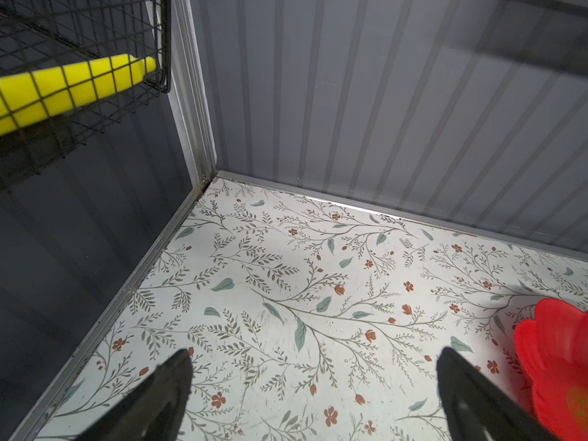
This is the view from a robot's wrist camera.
Prompt: Along the viewing direction, how far away is the surface at x=126, y=127, in centimetres? No need to be exact. Answer in JSON.
Response: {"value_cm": 36}

Prompt: Along the viewing direction, how far away is the surface at x=102, y=178, in centimetres? No need to be exact. Answer in JSON.
Response: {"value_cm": 34}

Prompt: What's the depth to the surface at x=182, y=341, in centimetres? No need to be exact. Answer in JSON.
Response: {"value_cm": 32}

Prompt: Find the distance between the surface at x=103, y=240 and the camera. (Unit: centimetres) No need to be exact. Answer in JSON.
Response: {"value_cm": 36}

Prompt: From where this photo was taken, how far away is the surface at x=474, y=88, in centimetres? No need to be exact. Answer in JSON.
Response: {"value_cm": 35}

Prompt: Can you estimate how far the surface at x=126, y=127 is from the surface at x=474, y=88, in centimetres? No need to be exact. Answer in JSON.
Response: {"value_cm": 51}

Prompt: Check whether the distance from the camera to the surface at x=380, y=40 exceeds 70 cm. Answer in JSON.
Response: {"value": false}

